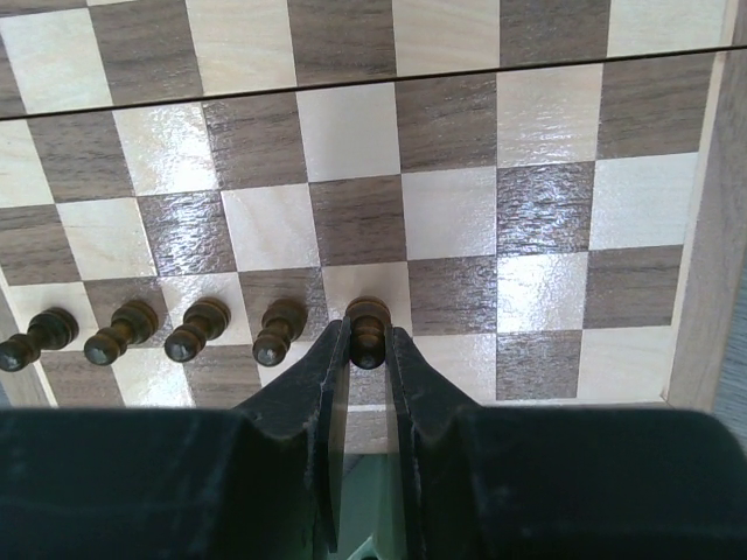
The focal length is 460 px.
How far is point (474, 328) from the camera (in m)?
0.166
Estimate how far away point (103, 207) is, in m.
0.159
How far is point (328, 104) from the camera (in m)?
0.142
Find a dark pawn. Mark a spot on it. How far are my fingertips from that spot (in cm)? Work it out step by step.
Where the fingertips would meet: at (366, 334), depth ≈ 14.9 cm
Dark pawn: at (133, 321), depth ≈ 16.5 cm
Ahead = object depth - fingertip depth = 16.5 - 14.9 = 1.6 cm
Right of the fingertips ≈ -8.5 cm
Down from the fingertips ≈ -0.3 cm
Straight-line distance = sqrt(ahead^2 + right^2 + down^2) = sqrt(1.6^2 + (-8.5)^2 + (-0.3)^2) = 8.7 cm
